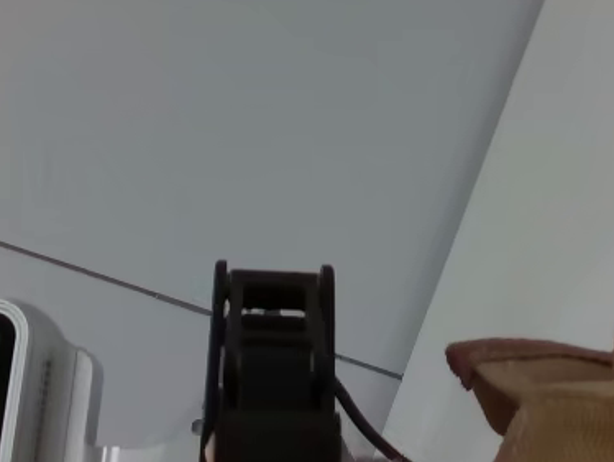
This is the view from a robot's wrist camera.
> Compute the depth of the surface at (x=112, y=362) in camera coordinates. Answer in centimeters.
around 77.9 cm
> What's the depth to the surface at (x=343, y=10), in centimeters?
around 79.3 cm
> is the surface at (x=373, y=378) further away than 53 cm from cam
yes
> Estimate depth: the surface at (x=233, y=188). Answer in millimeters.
around 786 mm
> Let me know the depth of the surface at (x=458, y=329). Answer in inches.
around 30.0 in
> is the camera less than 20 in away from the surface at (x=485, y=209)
no
